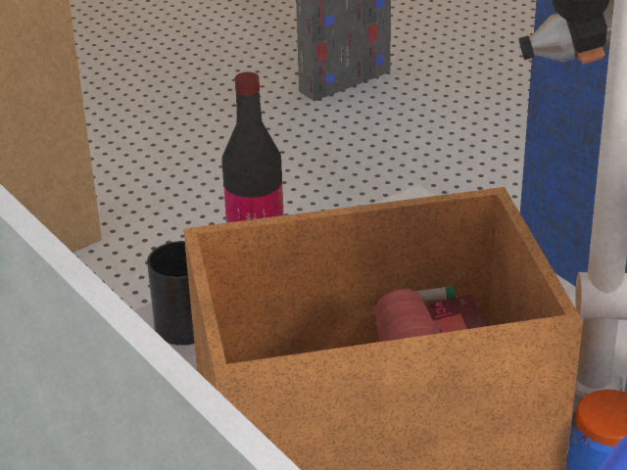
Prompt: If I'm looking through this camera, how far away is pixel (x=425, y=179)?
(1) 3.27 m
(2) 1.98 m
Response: 1

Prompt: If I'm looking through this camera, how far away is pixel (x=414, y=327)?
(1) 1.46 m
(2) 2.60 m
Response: 1

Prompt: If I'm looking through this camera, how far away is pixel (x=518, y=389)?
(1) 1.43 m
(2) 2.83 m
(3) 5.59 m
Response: 1

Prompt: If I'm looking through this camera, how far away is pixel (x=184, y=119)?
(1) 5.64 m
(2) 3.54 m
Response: 2

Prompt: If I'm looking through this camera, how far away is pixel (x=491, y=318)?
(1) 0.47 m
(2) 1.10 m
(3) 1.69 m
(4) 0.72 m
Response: 3

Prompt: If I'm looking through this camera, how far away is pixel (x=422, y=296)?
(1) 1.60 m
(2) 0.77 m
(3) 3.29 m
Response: 1

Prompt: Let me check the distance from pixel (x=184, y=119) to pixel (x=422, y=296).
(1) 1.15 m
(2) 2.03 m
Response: 2

